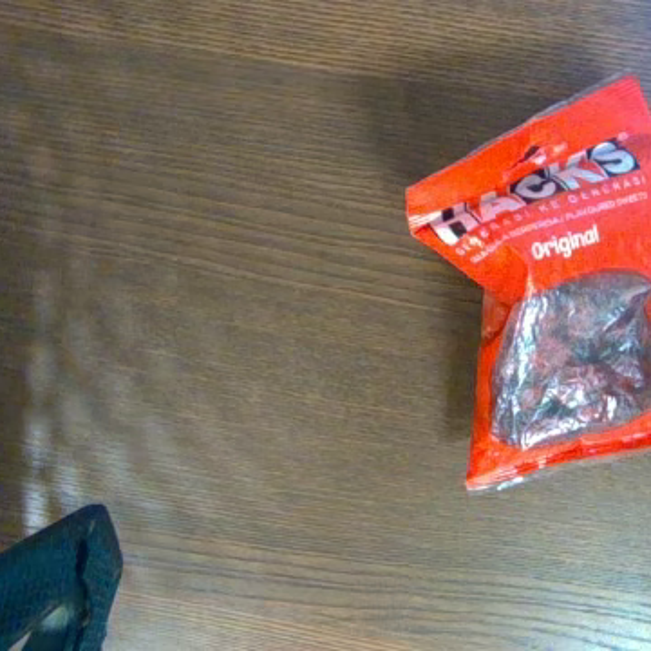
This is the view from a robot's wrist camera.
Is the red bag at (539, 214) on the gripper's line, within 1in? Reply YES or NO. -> NO
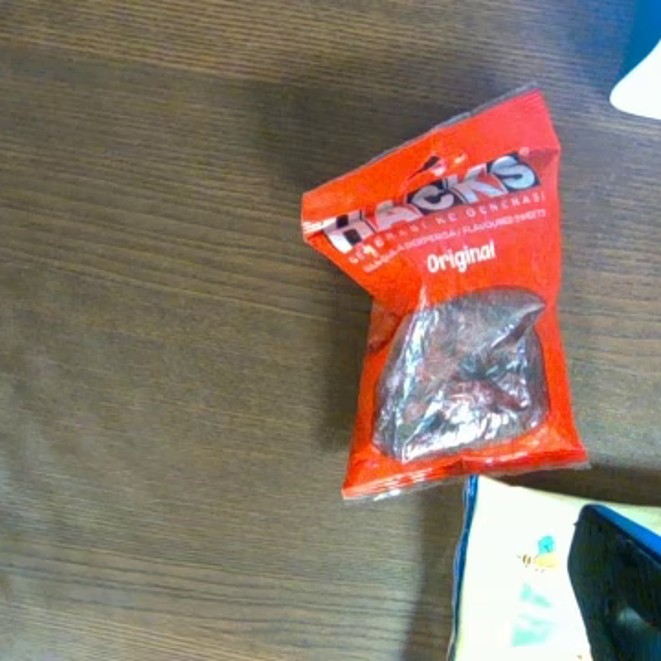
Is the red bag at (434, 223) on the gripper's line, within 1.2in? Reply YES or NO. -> NO
